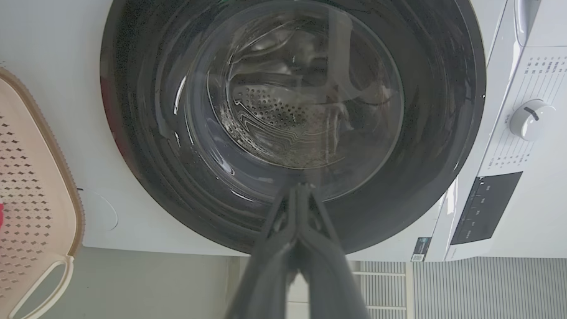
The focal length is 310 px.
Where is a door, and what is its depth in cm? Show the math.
Position in the image: (155, 83)
Opposite edges: (104, 106), (482, 106)
Apparent size = 482 - 104 = 378 px
Real size ≈ 48.3 cm
Distance from the camera = focal length · real size / apparent size = 310 · 48.3 / 378 = 39.6 cm
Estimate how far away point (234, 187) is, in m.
0.497
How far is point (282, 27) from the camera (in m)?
0.401
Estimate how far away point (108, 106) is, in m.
0.398
